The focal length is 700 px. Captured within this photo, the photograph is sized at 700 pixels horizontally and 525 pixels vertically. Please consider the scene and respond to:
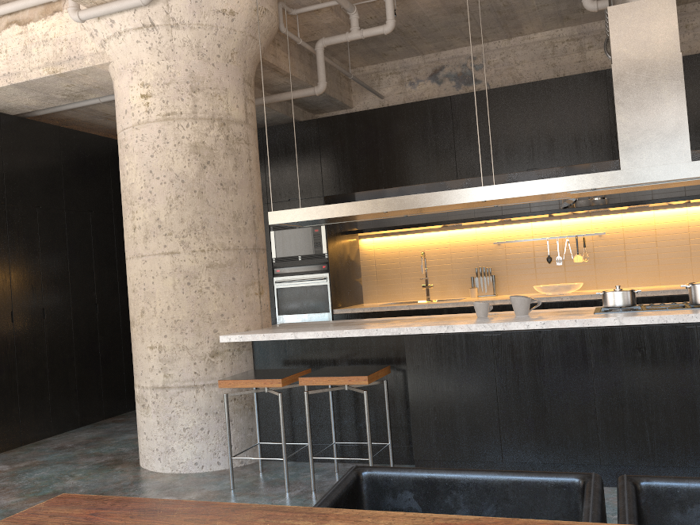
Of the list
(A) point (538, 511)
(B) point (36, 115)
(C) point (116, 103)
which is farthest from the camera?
(B) point (36, 115)

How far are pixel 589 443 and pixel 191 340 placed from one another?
8.80 feet

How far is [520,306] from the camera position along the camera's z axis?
181 inches

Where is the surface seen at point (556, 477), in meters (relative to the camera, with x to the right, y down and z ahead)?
(0.54, 0.56, 1.85)

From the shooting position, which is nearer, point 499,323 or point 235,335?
point 499,323

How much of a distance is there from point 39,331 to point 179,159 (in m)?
2.68

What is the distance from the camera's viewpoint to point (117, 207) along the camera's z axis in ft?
25.3

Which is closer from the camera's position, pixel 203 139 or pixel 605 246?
pixel 203 139

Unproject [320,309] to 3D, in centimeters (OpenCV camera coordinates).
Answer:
(-32, 51, 758)

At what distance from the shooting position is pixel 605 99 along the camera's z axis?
21.5ft

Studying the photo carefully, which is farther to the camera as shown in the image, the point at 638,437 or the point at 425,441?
the point at 425,441

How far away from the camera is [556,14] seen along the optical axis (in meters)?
7.23

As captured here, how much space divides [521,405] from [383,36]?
184 inches

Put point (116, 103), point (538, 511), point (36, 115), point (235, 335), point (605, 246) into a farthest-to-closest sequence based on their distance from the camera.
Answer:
point (605, 246) > point (36, 115) > point (116, 103) > point (235, 335) > point (538, 511)

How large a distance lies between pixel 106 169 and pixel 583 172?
5057 millimetres

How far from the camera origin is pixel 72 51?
5.29 metres

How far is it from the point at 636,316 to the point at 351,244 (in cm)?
462

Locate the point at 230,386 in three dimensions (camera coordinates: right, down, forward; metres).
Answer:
(-0.76, 0.78, 4.43)

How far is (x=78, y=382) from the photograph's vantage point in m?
6.94

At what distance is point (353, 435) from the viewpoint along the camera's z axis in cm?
488

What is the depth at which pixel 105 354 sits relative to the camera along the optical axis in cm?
735

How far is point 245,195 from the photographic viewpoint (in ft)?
17.1

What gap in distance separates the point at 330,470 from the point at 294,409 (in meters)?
0.53
